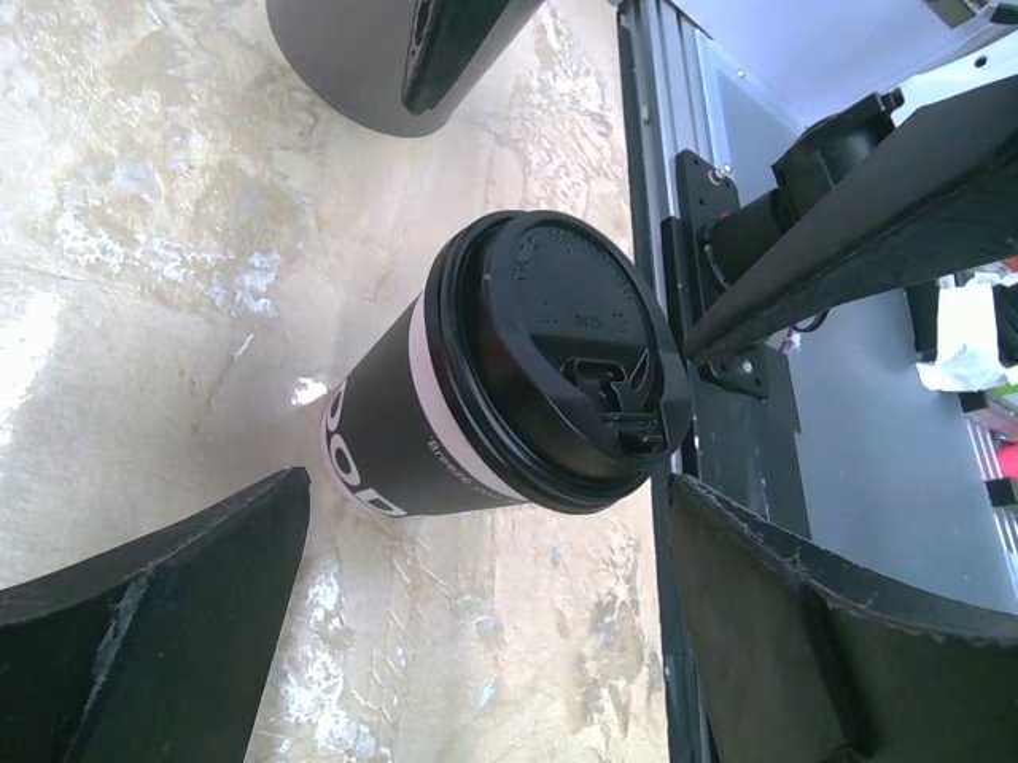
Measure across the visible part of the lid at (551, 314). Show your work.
True size ≈ 7.3 cm
Edges: (500, 226), (644, 473)
Apparent size = √((644 − 500)² + (473 − 226)²) = 286 px
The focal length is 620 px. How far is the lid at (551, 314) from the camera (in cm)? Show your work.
Distance from the camera = focal length × true size / apparent size = 620 × 7.3 / 286 = 15.8 cm
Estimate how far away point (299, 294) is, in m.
0.255
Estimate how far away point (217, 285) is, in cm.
23.5
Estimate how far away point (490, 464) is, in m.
0.149
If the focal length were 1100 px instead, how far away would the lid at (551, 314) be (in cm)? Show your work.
Distance from the camera = focal length × true size / apparent size = 1100 × 7.3 / 286 = 28.1 cm
